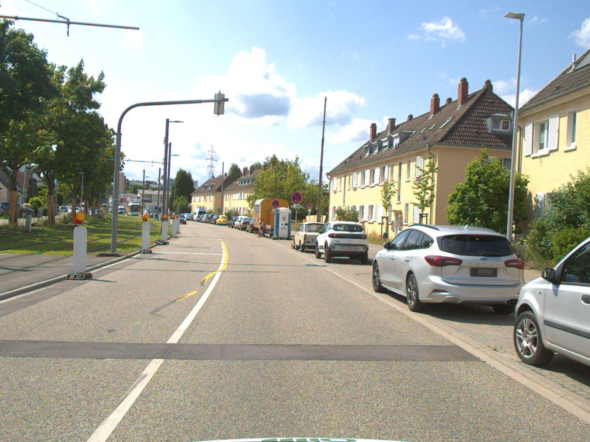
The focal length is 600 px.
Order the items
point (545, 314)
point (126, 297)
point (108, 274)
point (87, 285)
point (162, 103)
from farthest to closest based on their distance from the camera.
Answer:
point (162, 103)
point (108, 274)
point (87, 285)
point (126, 297)
point (545, 314)

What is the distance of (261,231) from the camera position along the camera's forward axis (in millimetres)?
49040

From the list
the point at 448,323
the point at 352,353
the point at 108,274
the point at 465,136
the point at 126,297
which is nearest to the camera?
the point at 352,353

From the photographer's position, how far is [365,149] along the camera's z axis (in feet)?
185

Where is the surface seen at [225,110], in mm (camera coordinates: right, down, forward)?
(-2601, -3971, 22348)

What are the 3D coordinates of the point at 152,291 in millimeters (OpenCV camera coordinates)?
(-2907, 1377, 12040)

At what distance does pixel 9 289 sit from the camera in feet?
36.7

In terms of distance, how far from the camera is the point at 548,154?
2442cm

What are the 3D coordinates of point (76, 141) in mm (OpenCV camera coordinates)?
(-18680, -6494, 50359)

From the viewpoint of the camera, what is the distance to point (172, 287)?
512 inches

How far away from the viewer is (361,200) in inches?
2106

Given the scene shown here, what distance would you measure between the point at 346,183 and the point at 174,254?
3758 cm

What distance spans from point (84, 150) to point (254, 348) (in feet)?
160

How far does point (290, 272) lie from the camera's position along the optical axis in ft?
55.6

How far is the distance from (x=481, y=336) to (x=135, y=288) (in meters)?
7.33

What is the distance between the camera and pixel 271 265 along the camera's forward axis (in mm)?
19294

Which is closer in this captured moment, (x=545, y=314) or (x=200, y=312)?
(x=545, y=314)

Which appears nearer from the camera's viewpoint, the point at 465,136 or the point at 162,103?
the point at 162,103

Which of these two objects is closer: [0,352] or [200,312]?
[0,352]

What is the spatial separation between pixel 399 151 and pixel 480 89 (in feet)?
22.0

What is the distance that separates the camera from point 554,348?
6455 mm

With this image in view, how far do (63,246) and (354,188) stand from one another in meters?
34.1

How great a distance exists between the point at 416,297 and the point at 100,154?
59.8 metres
